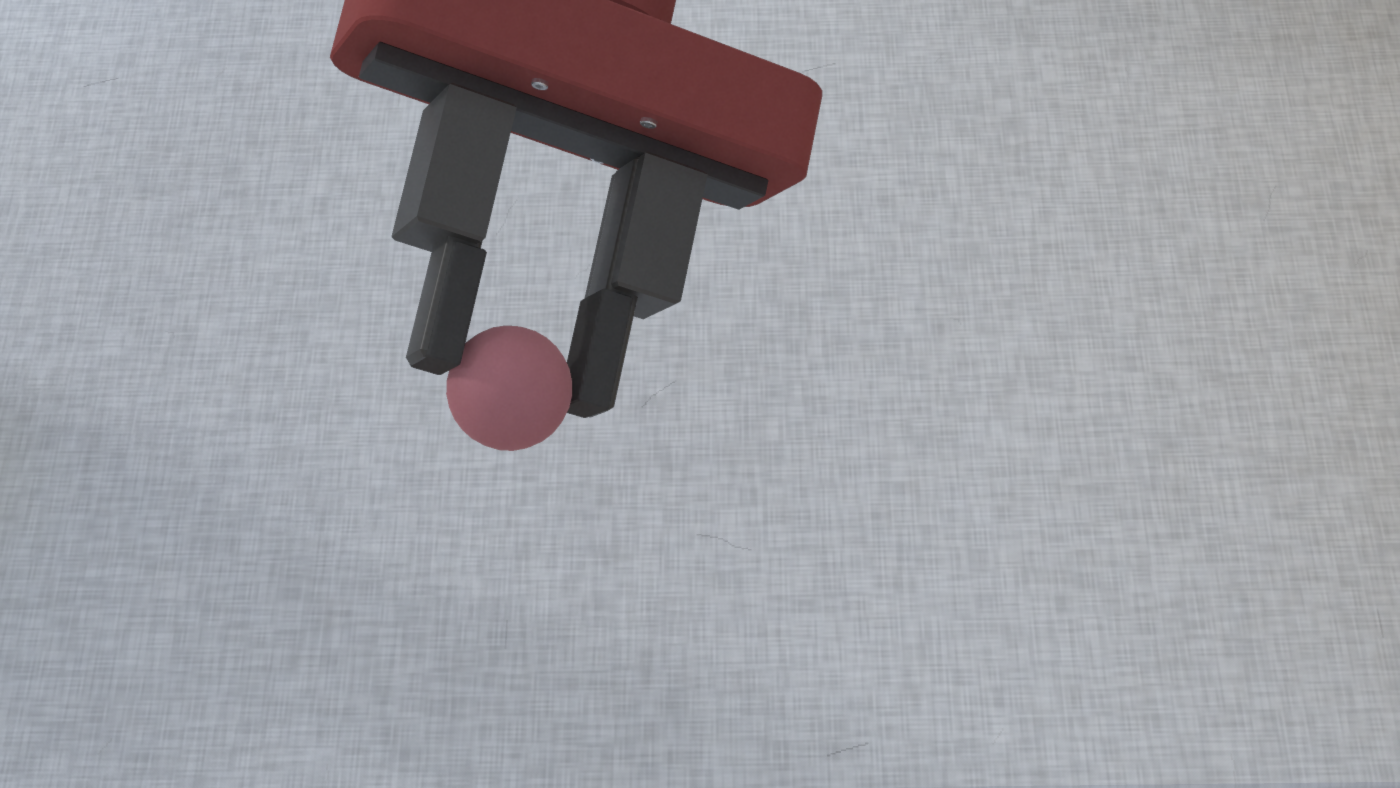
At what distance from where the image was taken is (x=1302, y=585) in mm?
720

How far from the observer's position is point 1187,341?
2.556 ft

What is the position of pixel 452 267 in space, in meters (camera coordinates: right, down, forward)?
(-0.069, -0.035, 0.545)

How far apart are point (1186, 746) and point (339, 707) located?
302 mm

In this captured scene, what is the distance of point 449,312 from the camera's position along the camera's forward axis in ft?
1.782

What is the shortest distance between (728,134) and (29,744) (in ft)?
1.138

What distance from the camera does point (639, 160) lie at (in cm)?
57.4

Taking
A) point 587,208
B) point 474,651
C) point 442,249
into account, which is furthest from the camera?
point 587,208

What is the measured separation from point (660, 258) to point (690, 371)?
8.39 inches

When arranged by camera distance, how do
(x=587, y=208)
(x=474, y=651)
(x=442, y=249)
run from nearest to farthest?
(x=442, y=249), (x=474, y=651), (x=587, y=208)

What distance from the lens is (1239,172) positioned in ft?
2.702

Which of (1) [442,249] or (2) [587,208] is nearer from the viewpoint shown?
(1) [442,249]

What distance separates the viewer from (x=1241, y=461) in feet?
2.458

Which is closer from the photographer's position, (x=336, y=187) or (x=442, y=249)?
(x=442, y=249)

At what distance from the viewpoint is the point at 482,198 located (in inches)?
21.58

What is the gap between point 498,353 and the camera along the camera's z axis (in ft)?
1.780

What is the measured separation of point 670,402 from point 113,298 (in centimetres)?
23.7

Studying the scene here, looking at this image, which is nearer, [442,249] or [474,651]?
[442,249]

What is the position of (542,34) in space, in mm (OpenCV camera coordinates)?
(-44, -101, 548)

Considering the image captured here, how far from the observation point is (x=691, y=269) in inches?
31.71

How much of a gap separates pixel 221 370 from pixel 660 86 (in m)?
0.299

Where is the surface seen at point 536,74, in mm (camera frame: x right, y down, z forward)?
(-46, -90, 549)

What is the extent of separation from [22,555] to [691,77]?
1.136 ft
